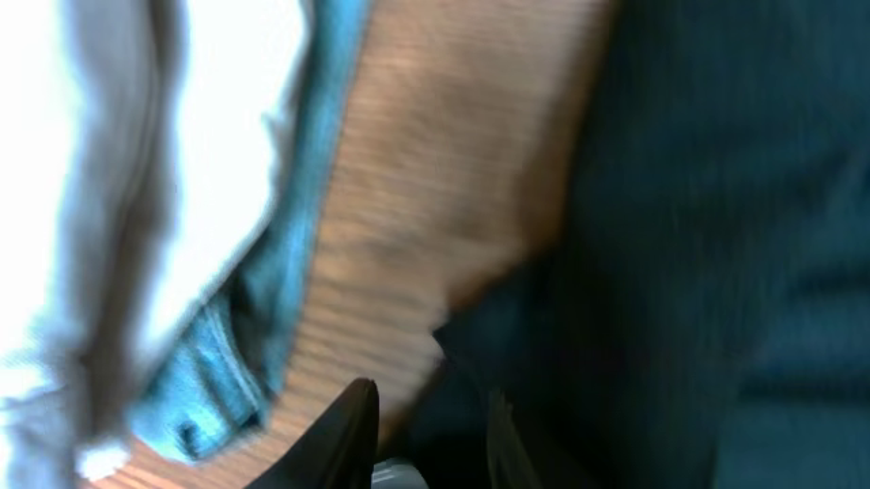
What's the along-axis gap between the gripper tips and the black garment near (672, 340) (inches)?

Roughly 0.7 inches ahead of the tips.

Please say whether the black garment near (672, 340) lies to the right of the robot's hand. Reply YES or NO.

YES

